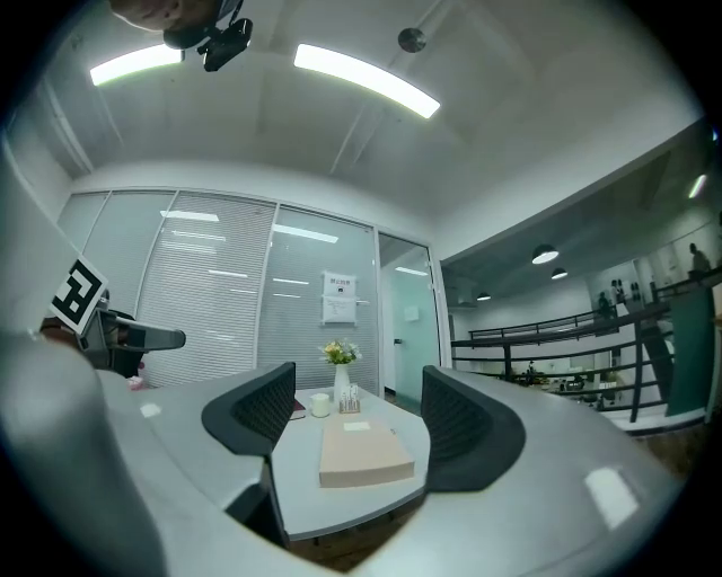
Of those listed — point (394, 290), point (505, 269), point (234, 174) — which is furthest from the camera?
point (505, 269)

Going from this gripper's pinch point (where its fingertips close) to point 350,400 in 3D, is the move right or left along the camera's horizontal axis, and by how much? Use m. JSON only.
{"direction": "left", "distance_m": 0.040}

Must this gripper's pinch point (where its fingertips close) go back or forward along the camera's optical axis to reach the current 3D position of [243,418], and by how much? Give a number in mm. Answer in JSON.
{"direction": "back", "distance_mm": 60}

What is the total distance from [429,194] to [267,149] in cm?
234.5

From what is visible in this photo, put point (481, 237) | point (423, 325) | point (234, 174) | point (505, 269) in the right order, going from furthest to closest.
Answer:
point (505, 269)
point (423, 325)
point (481, 237)
point (234, 174)

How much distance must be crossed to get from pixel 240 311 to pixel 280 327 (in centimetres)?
32.8

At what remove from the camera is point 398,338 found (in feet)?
8.233

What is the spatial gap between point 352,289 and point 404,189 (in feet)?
5.861

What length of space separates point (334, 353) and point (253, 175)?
1.832 metres

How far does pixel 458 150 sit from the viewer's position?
1724 mm

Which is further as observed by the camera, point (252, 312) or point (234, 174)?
point (234, 174)

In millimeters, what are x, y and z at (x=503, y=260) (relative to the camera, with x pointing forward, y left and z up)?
(3272, -3359, 532)

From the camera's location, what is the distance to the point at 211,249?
1.124m

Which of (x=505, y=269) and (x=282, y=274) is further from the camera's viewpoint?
(x=505, y=269)

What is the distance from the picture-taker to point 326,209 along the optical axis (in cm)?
166.7

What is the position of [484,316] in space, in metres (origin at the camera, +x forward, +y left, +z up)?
(4.833, -4.103, -1.071)

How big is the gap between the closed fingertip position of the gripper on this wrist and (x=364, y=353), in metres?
1.490

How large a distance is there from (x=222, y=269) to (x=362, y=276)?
4.039ft

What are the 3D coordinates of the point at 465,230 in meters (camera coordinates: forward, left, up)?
(1.888, -1.322, 0.667)

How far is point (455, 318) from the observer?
4.710m

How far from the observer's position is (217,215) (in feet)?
3.917

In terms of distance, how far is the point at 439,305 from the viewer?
200.2 centimetres

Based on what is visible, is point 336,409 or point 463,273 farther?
point 463,273

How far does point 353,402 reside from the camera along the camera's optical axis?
73.8 centimetres

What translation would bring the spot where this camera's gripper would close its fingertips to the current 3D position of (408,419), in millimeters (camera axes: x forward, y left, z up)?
(494, -217, -531)

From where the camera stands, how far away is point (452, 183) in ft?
6.645

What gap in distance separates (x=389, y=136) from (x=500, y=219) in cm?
161.8
